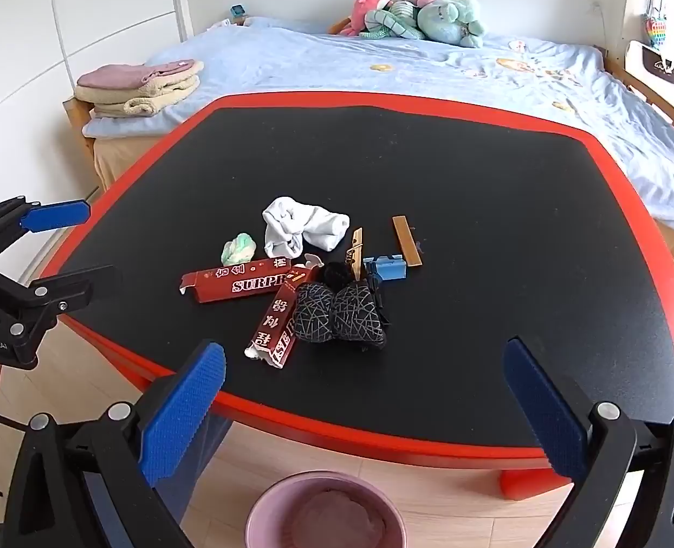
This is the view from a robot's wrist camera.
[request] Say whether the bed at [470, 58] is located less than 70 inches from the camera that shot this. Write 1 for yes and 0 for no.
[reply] 1
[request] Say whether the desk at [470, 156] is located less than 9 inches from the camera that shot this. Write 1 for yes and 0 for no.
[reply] 0
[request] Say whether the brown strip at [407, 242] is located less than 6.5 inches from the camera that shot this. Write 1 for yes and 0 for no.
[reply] 0
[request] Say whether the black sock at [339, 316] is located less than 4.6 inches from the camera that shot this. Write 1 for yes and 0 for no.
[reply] 0
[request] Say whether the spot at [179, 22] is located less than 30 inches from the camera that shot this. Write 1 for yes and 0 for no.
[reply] 0
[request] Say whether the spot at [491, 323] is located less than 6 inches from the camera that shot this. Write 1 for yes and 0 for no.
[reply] 0
